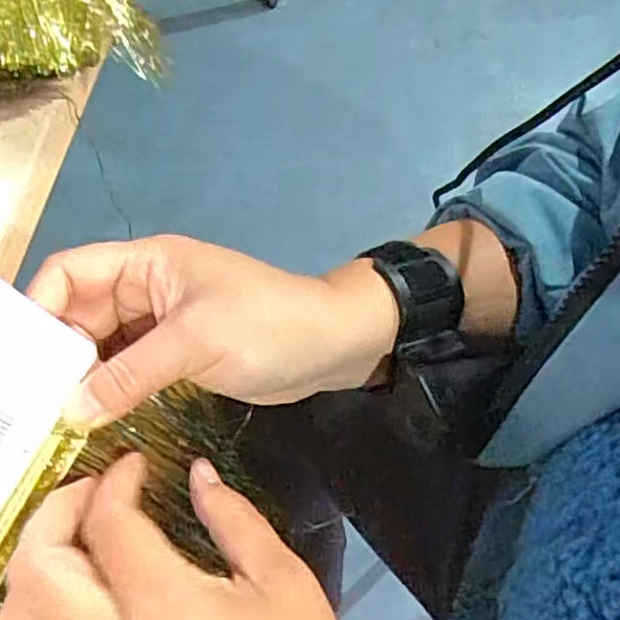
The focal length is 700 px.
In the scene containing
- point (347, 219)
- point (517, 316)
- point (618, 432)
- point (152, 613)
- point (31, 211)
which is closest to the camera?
point (152, 613)

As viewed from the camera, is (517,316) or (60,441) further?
(517,316)

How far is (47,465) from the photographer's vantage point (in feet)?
0.869

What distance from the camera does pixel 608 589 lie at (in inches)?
8.38

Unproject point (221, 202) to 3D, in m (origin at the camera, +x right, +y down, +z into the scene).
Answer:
(-0.185, -0.223, 1.456)

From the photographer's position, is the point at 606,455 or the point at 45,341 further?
the point at 45,341

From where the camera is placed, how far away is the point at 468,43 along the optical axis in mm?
1614

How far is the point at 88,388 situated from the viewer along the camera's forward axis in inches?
10.75

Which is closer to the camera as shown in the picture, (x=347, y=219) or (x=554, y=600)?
(x=554, y=600)

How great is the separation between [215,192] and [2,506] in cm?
125.0

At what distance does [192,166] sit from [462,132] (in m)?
0.578

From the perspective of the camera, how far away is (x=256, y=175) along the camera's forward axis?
1.507m

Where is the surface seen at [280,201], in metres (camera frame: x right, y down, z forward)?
(-0.064, -0.229, 1.485)

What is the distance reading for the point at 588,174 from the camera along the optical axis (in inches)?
13.75

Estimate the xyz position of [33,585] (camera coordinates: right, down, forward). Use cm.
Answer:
(-9.1, 9.1, 22.7)

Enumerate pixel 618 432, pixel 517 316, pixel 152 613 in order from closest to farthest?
pixel 152 613 → pixel 618 432 → pixel 517 316

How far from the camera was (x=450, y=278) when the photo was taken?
1.049ft

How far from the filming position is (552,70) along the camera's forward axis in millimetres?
1581

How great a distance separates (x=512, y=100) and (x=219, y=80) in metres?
0.643

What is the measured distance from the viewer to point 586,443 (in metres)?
0.249

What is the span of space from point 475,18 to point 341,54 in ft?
1.025

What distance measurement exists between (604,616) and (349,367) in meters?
0.135

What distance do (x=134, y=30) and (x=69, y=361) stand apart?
405 millimetres
